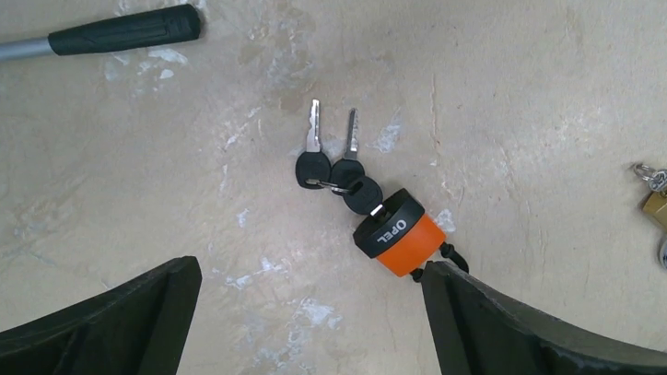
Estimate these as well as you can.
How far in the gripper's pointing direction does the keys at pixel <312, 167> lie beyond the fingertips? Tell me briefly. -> Still 10.1 centimetres.
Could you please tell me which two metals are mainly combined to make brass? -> Copper and zinc
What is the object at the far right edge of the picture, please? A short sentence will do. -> It is a brass-coloured object, only partly in view, with a small silver metal piece at its top.
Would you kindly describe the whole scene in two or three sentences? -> A set of three black-headed keys lies on a worn, beige surface, with one key in an orange and black cylinder marked OPEL. A tool with a dark handle and metal shaft is partly visible at the top left, and a brass-coloured item sits at the right edge. Two dark gripper fingers reach in from the bottom corners.
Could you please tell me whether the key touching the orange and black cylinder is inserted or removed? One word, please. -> Inserted
